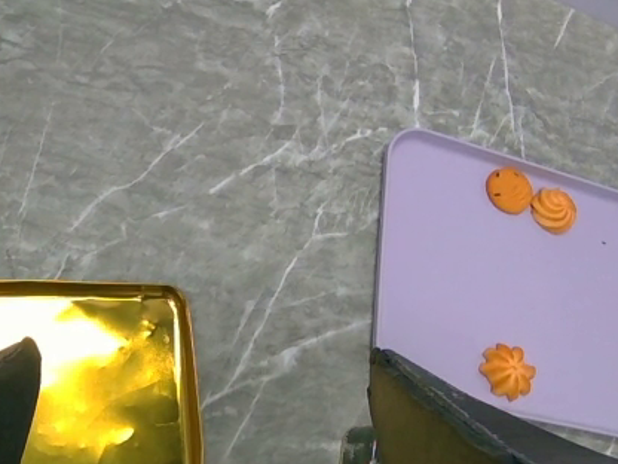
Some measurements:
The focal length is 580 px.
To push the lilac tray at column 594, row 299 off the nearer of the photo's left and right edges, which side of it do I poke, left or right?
left
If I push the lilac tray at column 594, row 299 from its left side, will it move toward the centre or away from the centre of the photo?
away from the centre
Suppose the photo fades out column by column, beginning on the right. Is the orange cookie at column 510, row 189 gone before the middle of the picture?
yes
